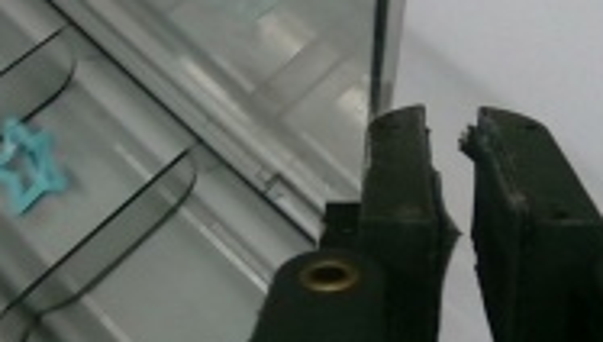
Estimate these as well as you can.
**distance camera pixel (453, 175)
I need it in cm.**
Maybe 22.6 cm.

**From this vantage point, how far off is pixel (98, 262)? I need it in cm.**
Around 21.8 cm.

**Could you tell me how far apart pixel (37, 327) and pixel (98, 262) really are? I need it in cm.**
About 2.4 cm apart.

